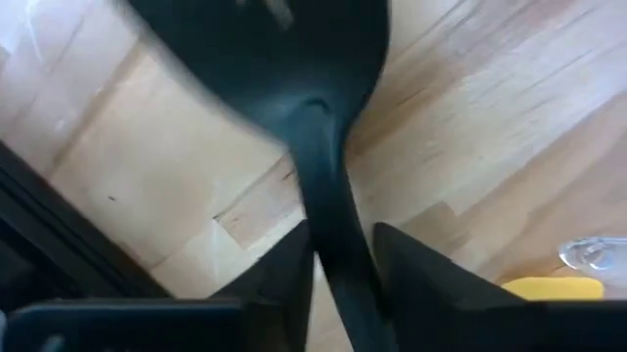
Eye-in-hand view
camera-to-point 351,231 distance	100 mm
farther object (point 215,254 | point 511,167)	point 215,254
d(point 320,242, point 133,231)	86 mm
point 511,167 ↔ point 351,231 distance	56 mm
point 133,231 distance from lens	135 mm
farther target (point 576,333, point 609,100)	point 609,100
